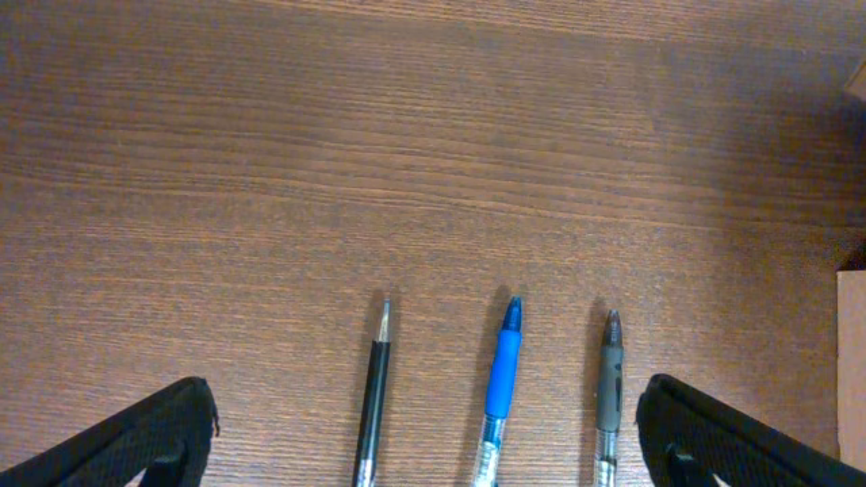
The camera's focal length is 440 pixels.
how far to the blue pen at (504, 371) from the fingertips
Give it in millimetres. about 121 mm
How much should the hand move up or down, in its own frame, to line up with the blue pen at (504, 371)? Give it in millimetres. 74 mm down
